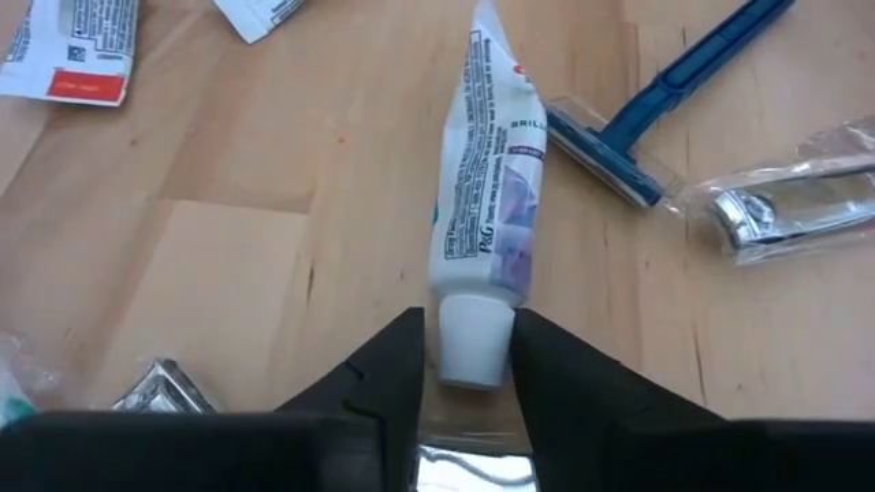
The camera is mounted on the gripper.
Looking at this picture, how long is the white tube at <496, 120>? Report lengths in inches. I'd put the white tube at <496, 120> at 3.3 in.
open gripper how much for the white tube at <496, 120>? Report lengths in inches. The white tube at <496, 120>: about 0.9 in.
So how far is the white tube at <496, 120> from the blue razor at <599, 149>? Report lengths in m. Roughly 0.033 m.
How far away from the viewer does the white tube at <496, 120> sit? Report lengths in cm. It's about 10.7 cm away.
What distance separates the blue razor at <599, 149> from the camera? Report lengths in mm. Close to 120 mm.
